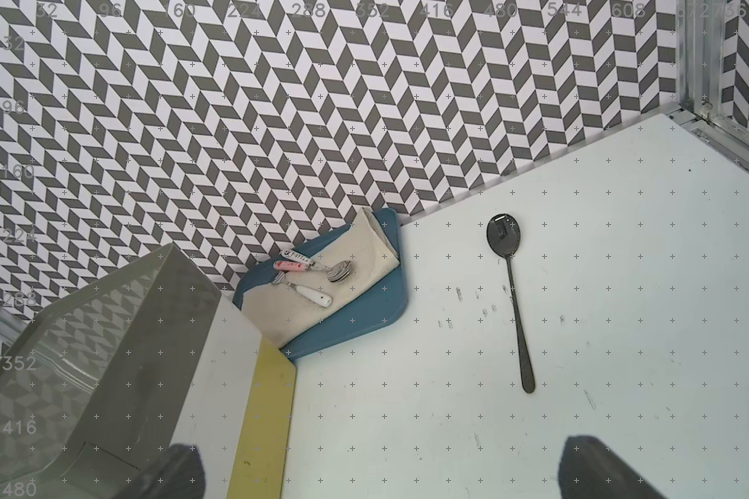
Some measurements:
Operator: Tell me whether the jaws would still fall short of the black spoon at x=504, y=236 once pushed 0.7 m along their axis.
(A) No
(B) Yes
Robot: (A)
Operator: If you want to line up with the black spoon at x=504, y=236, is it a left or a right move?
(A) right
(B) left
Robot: (A)
